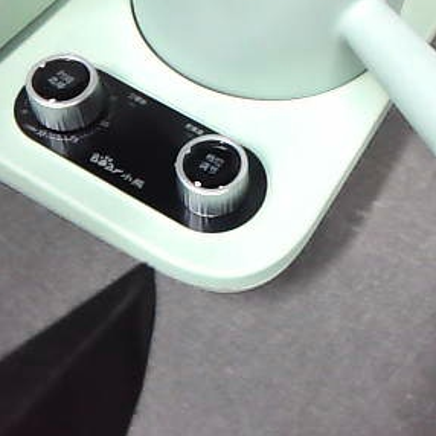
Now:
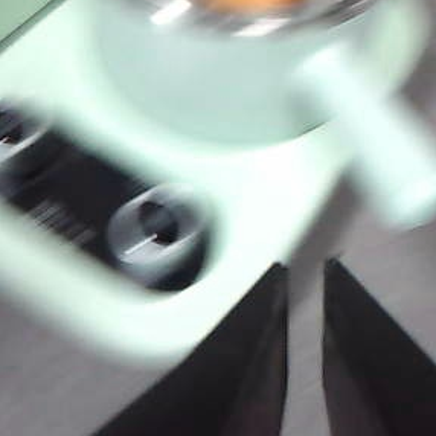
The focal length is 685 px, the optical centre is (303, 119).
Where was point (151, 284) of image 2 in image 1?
[204, 226]
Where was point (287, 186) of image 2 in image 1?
[328, 135]
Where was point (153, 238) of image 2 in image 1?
[205, 183]
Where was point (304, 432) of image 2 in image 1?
[352, 366]
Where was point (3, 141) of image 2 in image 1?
[60, 95]
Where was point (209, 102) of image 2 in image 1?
[252, 54]
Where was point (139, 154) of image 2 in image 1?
[186, 108]
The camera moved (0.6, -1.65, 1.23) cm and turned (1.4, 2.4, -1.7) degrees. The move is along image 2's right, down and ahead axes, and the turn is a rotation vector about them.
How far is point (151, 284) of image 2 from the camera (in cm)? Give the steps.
Same point in image 1: (204, 226)
Lens distortion: small
With the camera's turn undone = (204, 226) rotated by (-1.4, -2.4, 1.7) degrees = (171, 241)
Shift in y = 241 - 284 = -43 px
Pixels from centre = 241 - 119 = 122 px
Depth = (focal length × move down - pixels from centre × move ahead) / shift = (685 × (-1.65) - 122 × 1.23) / (-43) = (-1130.25 - 150.06) / (-43) = -1280.31 / (-43) = 29.8 cm
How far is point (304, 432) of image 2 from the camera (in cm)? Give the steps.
Same point in image 1: (352, 366)
Lens distortion: small
With the camera's turn undone = (352, 366) rotated by (-1.4, -2.4, 1.7) degrees = (316, 386)
Shift in y = 386 - 432 = -46 px
Pixels from centre = 386 - 119 = 267 px
Depth = (focal length × move down - pixels from centre × move ahead) / shift = (685 × (-1.65) - 267 × 1.23) / (-46) = (-1130.25 - 328.41) / (-46) = -1458.66 / (-46) = 31.7 cm
